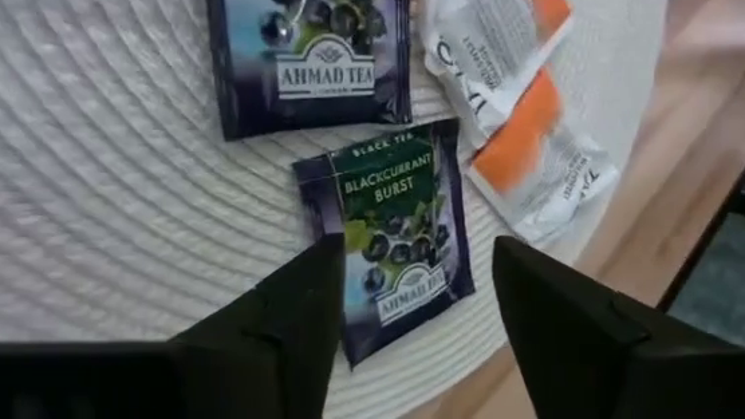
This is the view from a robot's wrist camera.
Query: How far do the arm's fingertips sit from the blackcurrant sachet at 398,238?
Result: Approximately 52 mm.
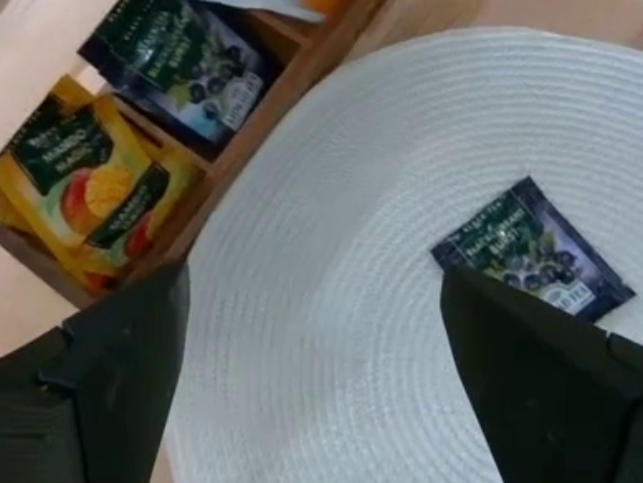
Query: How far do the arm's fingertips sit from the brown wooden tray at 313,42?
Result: Approximately 193 mm.
